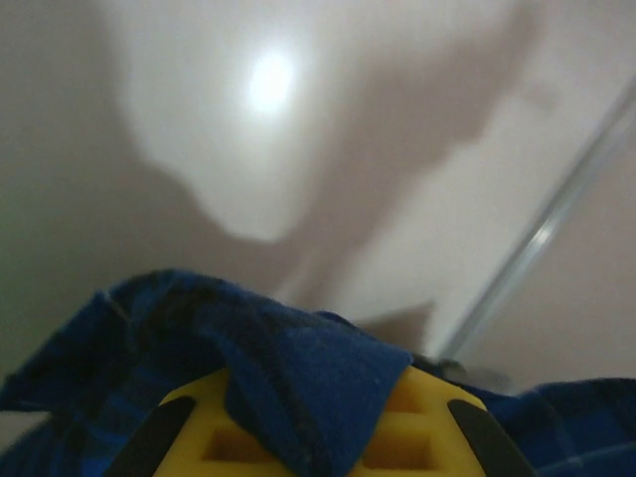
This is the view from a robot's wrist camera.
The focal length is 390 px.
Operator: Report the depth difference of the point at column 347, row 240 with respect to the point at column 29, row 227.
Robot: 19.6cm
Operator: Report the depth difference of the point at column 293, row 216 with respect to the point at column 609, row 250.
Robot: -14.6cm
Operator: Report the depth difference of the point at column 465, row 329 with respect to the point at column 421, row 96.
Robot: 39.3cm
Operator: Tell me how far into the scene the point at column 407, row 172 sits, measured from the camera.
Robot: 61.4cm
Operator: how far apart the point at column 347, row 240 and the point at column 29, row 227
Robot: 43.4cm
